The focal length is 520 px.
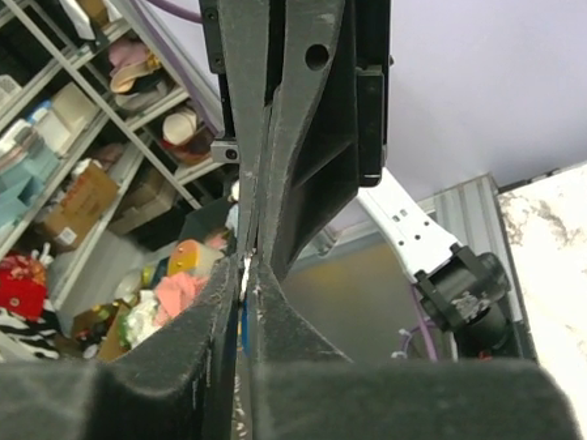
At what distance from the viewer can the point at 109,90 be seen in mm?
2577

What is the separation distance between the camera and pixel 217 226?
2.644 m

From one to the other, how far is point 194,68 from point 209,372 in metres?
0.710

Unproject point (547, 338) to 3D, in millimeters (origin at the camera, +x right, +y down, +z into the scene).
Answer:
(287, 135, 599)

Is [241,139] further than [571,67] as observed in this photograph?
No

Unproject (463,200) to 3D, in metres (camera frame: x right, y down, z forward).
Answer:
(0.269, -0.032, 0.830)

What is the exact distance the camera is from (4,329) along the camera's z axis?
1852 millimetres

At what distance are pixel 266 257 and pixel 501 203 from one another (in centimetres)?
69.9

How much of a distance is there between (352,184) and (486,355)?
479mm

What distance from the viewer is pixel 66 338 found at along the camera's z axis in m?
2.020

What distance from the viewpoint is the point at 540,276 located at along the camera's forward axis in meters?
0.658

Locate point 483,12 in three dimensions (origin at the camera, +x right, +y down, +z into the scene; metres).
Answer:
(0.242, -0.266, 0.657)

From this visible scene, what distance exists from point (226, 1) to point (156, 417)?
0.165 m

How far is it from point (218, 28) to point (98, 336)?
2194 mm

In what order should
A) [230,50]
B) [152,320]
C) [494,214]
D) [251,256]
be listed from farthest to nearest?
[152,320] > [494,214] > [230,50] > [251,256]

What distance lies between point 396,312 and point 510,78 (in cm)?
36.3

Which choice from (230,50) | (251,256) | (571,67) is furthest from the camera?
(571,67)

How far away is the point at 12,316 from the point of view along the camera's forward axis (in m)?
1.844

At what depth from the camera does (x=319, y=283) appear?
89.0cm

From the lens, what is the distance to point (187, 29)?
694 mm

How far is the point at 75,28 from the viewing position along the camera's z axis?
2.316 meters

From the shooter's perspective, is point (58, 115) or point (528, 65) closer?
point (528, 65)

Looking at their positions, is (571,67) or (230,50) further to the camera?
(571,67)
